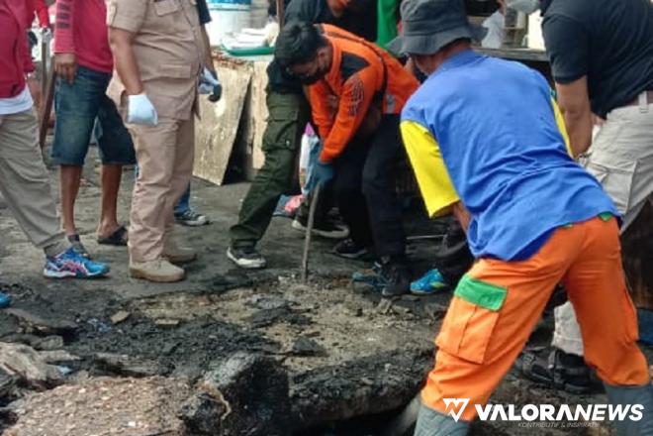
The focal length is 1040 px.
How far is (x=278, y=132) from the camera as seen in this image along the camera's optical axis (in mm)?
6488

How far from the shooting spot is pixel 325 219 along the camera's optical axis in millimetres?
7352

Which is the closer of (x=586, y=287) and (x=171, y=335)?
(x=586, y=287)

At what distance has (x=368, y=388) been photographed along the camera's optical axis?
4641mm

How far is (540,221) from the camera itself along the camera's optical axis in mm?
3418

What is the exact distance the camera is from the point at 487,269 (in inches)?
136

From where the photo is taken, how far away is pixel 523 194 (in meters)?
3.47

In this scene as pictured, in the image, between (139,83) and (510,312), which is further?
(139,83)

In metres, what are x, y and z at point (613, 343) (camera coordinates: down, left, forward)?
(0.44, -1.00, 3.63)

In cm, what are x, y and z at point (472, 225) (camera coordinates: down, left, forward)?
(3, -51, 366)

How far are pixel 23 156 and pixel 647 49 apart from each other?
3401 mm

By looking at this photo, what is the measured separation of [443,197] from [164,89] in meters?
2.80

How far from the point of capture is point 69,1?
635cm

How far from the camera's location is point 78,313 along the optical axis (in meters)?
5.66

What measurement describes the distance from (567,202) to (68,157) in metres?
3.88

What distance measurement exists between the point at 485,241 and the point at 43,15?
15.2ft

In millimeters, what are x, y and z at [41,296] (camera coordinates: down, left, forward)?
(445, 1615, 5883)

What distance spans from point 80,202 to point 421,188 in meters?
4.94

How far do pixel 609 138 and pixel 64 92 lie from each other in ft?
11.2

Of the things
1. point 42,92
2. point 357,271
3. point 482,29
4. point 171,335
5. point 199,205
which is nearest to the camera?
point 482,29

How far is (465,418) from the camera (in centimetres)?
337

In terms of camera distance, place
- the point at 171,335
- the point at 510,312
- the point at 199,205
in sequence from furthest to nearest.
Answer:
the point at 199,205, the point at 171,335, the point at 510,312

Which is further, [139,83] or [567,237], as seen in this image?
[139,83]
